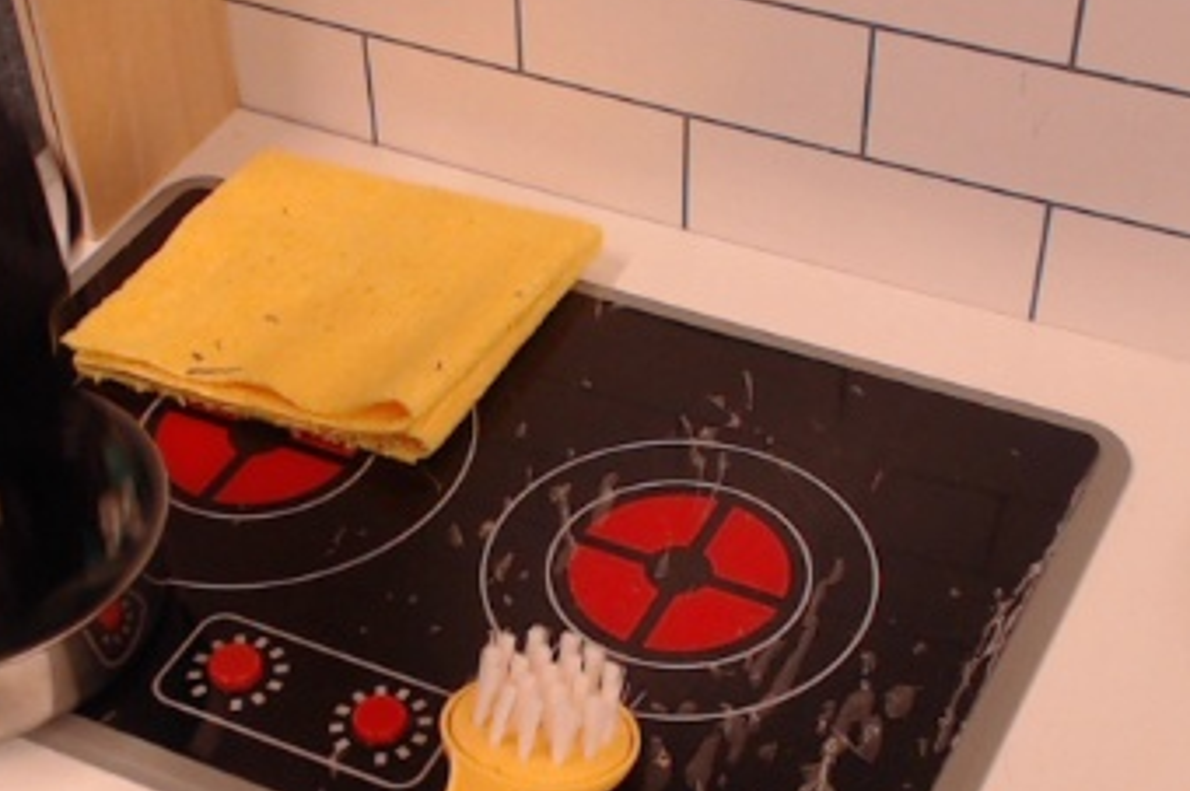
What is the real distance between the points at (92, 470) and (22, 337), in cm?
3.4
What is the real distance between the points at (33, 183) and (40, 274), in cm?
2.0
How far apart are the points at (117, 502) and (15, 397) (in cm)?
2.8
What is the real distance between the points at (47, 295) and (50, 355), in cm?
2.1
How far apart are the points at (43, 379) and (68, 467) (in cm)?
1.9
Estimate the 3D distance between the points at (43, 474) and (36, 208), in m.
0.054
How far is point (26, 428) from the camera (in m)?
0.412
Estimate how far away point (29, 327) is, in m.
0.433
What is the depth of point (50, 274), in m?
0.441
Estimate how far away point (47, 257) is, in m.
0.438
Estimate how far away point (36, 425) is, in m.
0.410
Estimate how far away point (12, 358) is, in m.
0.426
